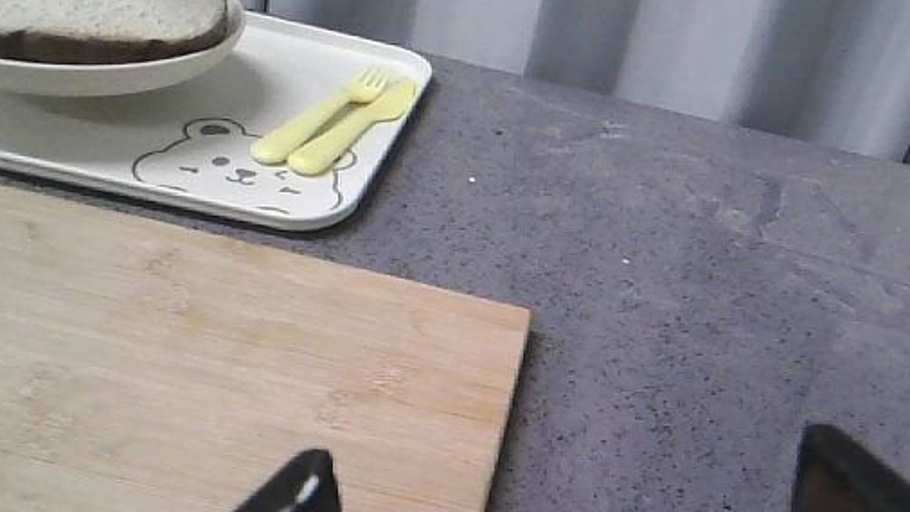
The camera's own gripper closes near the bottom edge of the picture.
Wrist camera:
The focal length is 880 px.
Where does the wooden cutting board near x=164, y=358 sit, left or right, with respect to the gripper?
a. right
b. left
b. left

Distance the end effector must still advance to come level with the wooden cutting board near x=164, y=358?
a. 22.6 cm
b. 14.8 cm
a. 22.6 cm

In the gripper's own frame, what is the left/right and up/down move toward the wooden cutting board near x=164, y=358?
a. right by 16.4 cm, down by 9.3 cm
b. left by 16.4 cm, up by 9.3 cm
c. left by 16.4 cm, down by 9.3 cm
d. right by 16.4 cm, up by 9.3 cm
c. left by 16.4 cm, down by 9.3 cm

